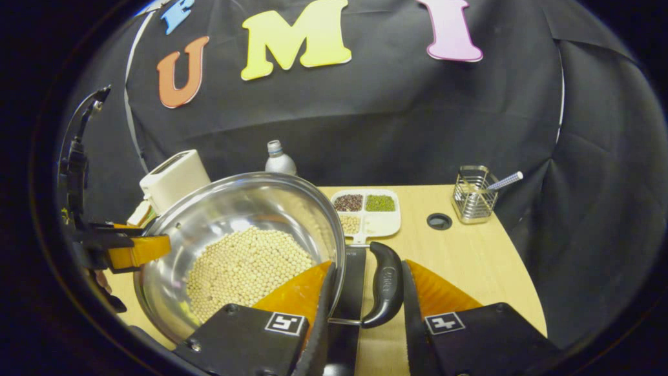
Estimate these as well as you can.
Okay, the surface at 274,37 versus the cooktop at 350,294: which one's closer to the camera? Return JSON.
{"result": "cooktop at 350,294"}

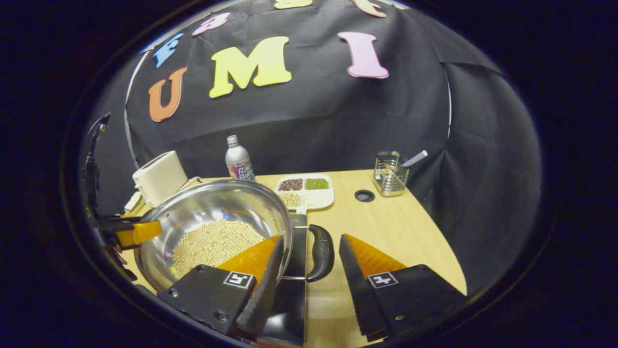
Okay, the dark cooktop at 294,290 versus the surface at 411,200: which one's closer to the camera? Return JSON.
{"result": "dark cooktop at 294,290"}

